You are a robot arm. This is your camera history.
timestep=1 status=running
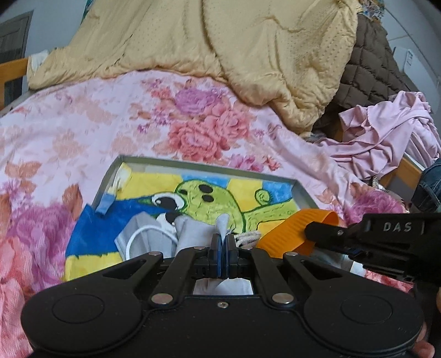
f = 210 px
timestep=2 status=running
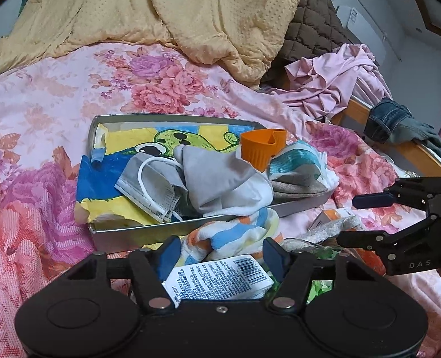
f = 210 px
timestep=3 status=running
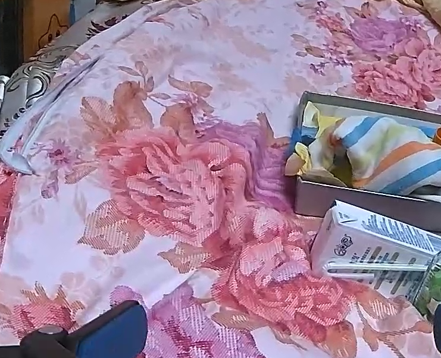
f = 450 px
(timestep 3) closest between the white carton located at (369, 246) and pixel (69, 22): the white carton located at (369, 246)
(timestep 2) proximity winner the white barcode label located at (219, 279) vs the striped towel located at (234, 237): the white barcode label
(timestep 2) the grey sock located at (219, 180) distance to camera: 20 centimetres
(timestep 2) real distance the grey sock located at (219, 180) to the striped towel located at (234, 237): 5 centimetres
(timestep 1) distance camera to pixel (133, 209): 28 centimetres
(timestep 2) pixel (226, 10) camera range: 72 centimetres
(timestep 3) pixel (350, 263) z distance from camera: 32 centimetres
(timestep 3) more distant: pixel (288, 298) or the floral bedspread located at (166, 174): the floral bedspread located at (166, 174)
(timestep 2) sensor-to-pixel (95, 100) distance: 37 centimetres
